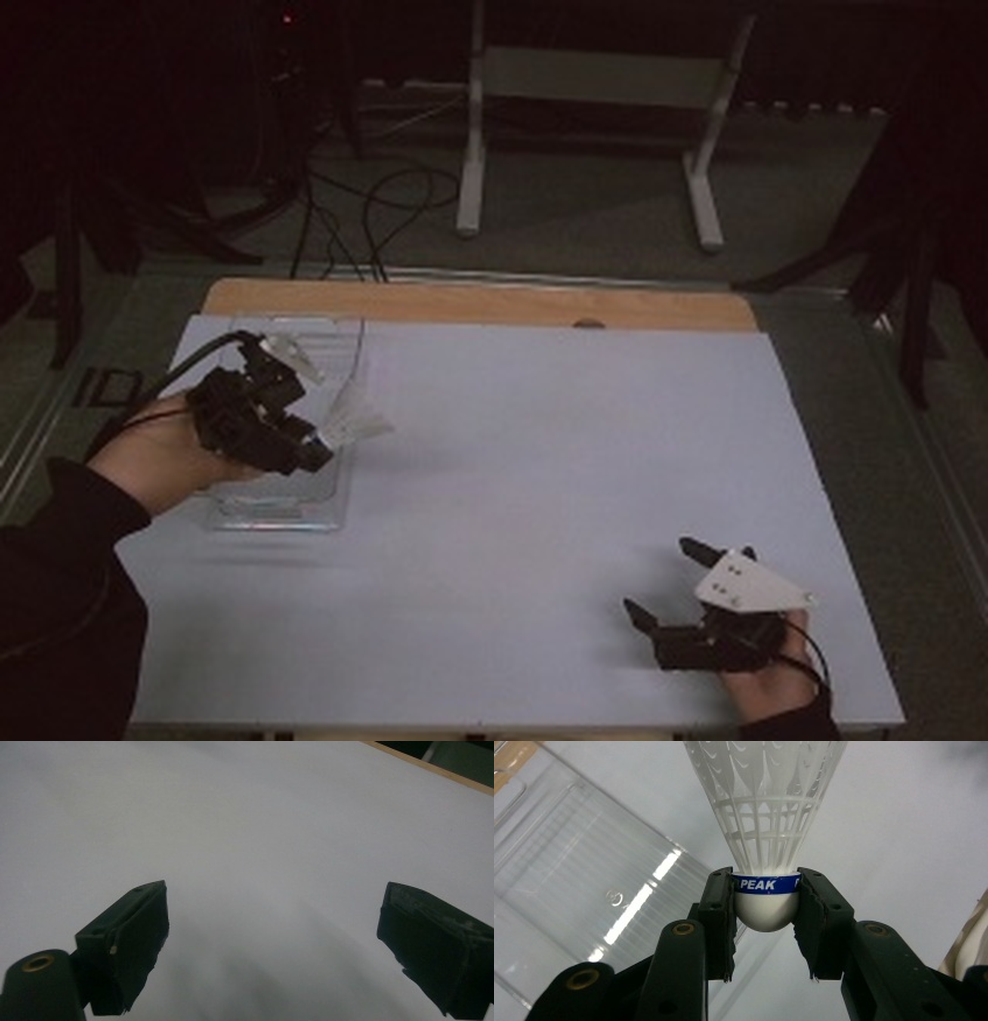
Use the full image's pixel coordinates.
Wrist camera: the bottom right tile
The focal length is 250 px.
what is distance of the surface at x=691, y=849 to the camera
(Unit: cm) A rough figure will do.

27 cm

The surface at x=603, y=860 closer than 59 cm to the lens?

yes

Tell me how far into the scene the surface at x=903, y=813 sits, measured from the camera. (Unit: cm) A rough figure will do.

28 cm

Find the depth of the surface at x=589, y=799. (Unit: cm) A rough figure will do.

28 cm

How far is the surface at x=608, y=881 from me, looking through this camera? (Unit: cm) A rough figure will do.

27 cm

